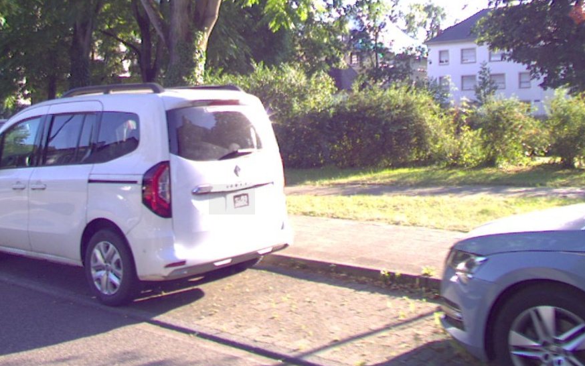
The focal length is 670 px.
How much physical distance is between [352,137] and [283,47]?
14.7 m

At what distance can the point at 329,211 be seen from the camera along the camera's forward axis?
9.87 metres

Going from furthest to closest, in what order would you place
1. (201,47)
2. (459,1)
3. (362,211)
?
(459,1) > (201,47) > (362,211)

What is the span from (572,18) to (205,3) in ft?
147

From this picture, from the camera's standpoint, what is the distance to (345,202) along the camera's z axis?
1097 cm

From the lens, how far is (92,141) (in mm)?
5964

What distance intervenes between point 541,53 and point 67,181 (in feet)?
170

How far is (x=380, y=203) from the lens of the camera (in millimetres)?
10671

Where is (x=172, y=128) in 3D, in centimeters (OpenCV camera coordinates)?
(-100, -44, 549)

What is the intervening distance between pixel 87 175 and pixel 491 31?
56902mm

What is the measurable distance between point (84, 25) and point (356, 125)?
47.7 ft

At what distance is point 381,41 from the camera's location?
4458 cm

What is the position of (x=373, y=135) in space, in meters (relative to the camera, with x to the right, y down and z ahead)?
(2.03, -1.18, 16.98)

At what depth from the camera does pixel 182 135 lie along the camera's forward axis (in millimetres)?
5427

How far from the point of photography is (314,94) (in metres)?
17.9

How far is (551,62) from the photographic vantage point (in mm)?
52306

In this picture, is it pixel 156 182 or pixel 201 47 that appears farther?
pixel 201 47

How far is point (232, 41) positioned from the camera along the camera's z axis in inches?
935

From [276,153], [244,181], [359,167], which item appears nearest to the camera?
[244,181]

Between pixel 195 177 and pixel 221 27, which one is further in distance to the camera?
pixel 221 27

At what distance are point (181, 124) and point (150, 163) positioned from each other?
40 centimetres

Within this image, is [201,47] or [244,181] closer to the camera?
[244,181]

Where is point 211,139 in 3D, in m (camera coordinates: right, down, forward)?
(-0.67, -0.35, 5.46)
